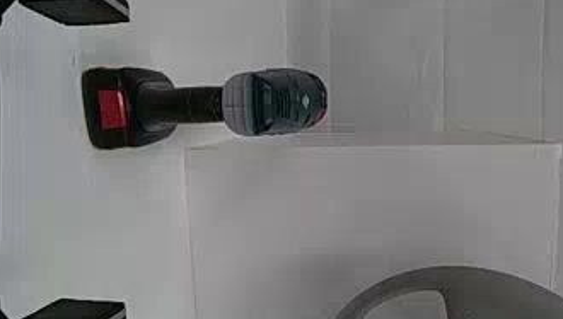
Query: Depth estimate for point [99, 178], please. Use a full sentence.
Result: From the lens, point [99, 178] is about 31.3 centimeters away.
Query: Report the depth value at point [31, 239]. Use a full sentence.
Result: The camera is separated from point [31, 239] by 25.5 centimeters.
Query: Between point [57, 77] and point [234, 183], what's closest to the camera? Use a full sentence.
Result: Between point [57, 77] and point [234, 183], the one closer to the camera is point [57, 77].
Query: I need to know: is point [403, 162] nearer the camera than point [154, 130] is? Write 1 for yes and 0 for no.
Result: 0
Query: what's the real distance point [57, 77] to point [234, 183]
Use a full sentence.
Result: The real-world distance between point [57, 77] and point [234, 183] is approximately 20.7 centimeters.
